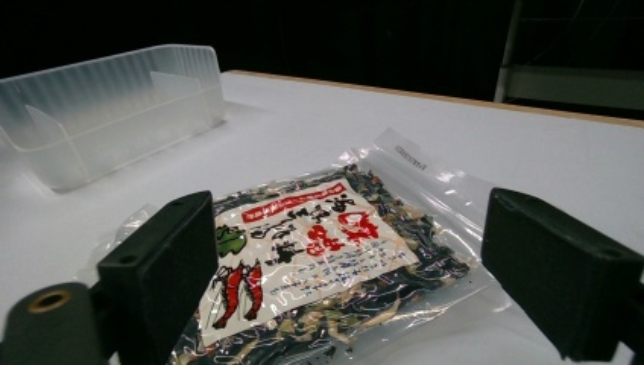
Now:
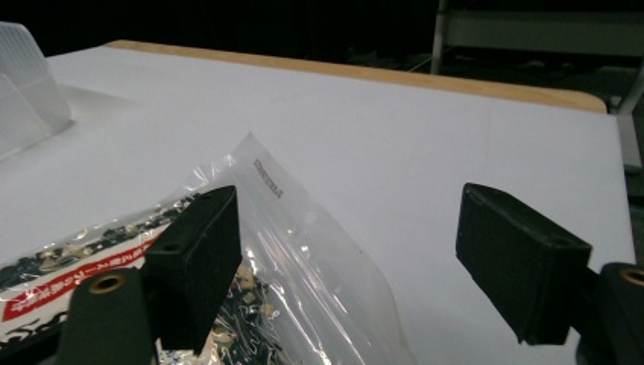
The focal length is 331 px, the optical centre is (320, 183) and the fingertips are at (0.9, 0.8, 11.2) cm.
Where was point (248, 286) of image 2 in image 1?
[417, 216]
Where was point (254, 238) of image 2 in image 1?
[410, 191]
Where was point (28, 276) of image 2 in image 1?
[248, 201]
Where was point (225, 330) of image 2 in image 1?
[409, 237]
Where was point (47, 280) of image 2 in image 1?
[264, 204]
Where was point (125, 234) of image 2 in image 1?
[305, 184]
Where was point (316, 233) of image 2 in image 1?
[467, 192]
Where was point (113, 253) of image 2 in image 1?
[305, 192]
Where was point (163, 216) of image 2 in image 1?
[333, 176]
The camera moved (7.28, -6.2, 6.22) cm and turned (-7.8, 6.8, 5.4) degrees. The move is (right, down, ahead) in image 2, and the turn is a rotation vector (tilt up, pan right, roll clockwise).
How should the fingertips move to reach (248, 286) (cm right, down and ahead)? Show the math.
Match in image 1: (417, 216)
Lens distortion: small
With the camera's turn undone = (417, 216) rotated by (7.8, -6.8, -5.4) degrees = (376, 163)
Parallax in x = 376 − 248 = 128 px
Pixels from centre = 376 − 320 = 56 px
Depth = (focal length × move right − pixels from centre × move ahead) ÷ parallax = (331 × 7.28 − 56 × 6.22) ÷ 128 = (2409.68 − 348.32) ÷ 128 = 2061.36 ÷ 128 = 16.1 cm
Right of the camera = (x − centre x) × depth ÷ focal length = (248 − 320) × 16.1 ÷ 331 = -3.5 cm
Down from the camera = (y − centre y) × depth ÷ focal length = (286 − 183) × 16.1 ÷ 331 = 5.0 cm
From the fingertips = (right, down, depth) − fingertips = (-3.5, 5.0, 16.1) − (0.9, 0.8, 11.2) = (-4.4, 4.2, 4.9) cm
Would closing now pinch that exact spot? no
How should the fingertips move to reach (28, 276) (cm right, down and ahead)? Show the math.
Match in image 1: (248, 201)
Lens distortion: small
With the camera's turn undone = (248, 201) rotated by (7.8, -6.8, -5.4) degrees = (205, 165)
Parallax in x = 205 − 28 = 177 px
Pixels from centre = 205 − 320 = -115 px
Depth = (focal length × move right − pixels from centre × move ahead) ÷ parallax = (331 × 7.28 − (-115) × 6.22) ÷ 177 = (2409.68 − (-715.3)) ÷ 177 = 3124.98 ÷ 177 = 17.7 cm
Right of the camera ≈ -15.8 cm
Down from the camera ≈ 5.0 cm
From the fingertips = (right, down, depth) − fingertips = (-15.8, 5.0, 17.7) − (0.9, 0.8, 11.2) = (-16.7, 4.2, 6.5) cm
Would closing now pinch that exact spot? no
